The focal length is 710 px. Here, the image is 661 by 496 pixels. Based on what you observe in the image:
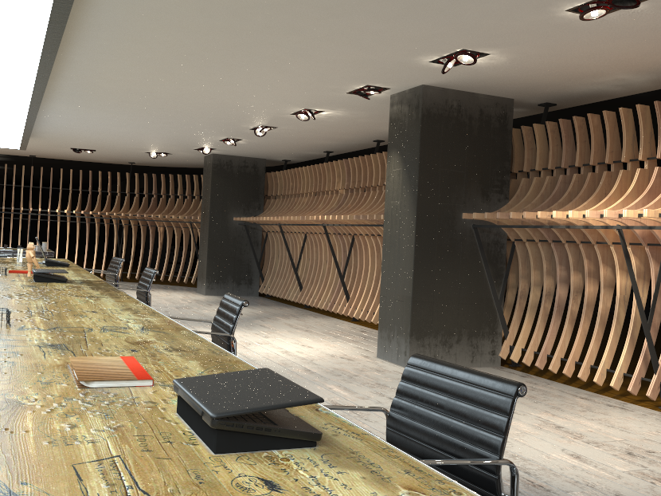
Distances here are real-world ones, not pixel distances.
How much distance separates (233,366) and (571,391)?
4.63 meters

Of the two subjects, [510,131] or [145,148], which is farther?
[145,148]

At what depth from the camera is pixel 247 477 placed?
135 cm

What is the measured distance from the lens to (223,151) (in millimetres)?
13238

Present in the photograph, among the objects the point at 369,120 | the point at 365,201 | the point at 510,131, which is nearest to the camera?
the point at 510,131

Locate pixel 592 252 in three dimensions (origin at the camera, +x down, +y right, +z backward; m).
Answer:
(0.04, 2.44, -6.66)

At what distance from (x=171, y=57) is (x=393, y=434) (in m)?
4.92

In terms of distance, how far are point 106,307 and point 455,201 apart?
406 centimetres

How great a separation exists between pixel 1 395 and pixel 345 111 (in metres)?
7.06

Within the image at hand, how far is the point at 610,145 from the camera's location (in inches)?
255

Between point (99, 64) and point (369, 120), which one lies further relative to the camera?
point (369, 120)

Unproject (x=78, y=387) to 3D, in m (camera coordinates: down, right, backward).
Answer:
(0.40, -0.72, -2.00)

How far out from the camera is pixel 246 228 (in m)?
13.8

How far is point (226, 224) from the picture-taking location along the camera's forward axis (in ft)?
45.6

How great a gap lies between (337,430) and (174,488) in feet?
1.79

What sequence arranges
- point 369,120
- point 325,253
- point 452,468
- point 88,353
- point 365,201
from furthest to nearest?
point 325,253 → point 365,201 → point 369,120 → point 88,353 → point 452,468

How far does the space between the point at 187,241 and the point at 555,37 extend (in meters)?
11.9

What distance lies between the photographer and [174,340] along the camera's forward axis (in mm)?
2968

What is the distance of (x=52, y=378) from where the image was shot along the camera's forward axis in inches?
82.9

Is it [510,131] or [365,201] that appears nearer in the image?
[510,131]

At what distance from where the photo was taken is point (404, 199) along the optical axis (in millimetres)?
7140

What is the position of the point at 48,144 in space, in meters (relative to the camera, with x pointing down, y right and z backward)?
(-2.02, -5.54, -13.62)

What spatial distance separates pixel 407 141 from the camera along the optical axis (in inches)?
281
